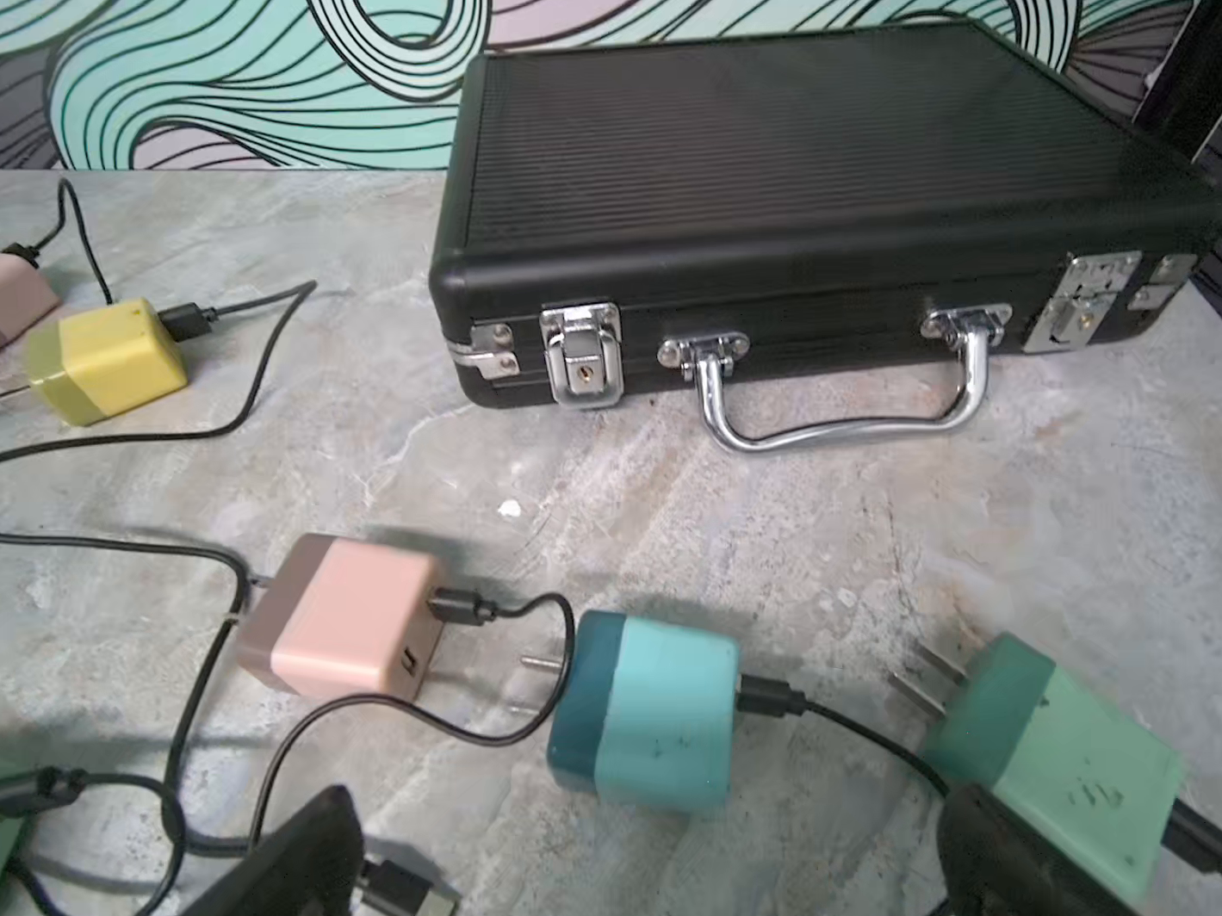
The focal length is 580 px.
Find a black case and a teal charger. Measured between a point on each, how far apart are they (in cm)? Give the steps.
Black case: pixel (797, 191), depth ~ 22.3 cm
Teal charger: pixel (648, 708), depth ~ 14.4 cm
Gap in the image plane ~ 16.8 cm
Depth gap = 22.3 - 14.4 = 7.9 cm
Distance = sqrt(gap in the image plane**2 + depth gap**2) = sqrt(16.8**2 + 7.9**2) = 18.6 cm
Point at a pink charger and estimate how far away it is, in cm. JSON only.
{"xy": [343, 629], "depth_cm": 16.1}
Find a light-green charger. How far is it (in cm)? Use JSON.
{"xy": [1026, 737], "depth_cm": 14.0}
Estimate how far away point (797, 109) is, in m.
0.268
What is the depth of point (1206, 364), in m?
0.255
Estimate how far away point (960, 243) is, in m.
0.213
